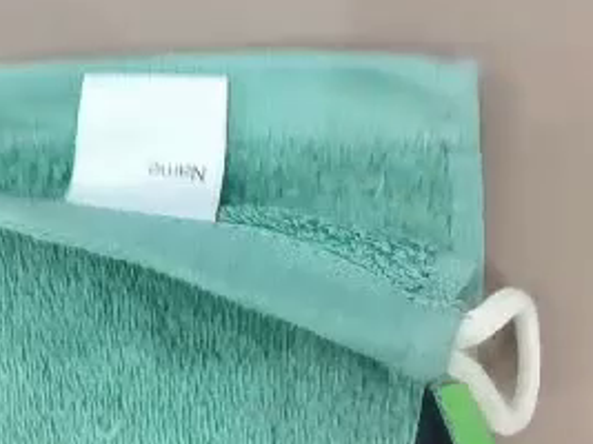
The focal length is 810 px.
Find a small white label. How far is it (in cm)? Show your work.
Pixel: (147, 129)
Edges: (77, 131), (225, 150)
Size in pixels = sqrt((225 - 77)**2 + (150 - 131)**2) = 149 px
True size ~ 3.2 cm
Depth = focal length * true size / size in pixels = 810 * 3.2 / 149 = 17.4 cm
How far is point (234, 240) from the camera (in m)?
0.160
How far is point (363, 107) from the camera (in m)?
0.160
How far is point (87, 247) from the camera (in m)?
0.166
